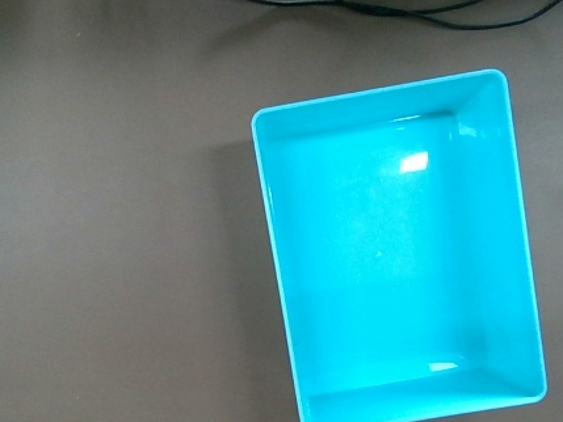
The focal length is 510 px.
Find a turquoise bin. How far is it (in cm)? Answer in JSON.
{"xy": [391, 188], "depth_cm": 57.7}
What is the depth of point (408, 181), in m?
0.58
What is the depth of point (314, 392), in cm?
59.4
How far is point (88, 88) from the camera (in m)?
0.58
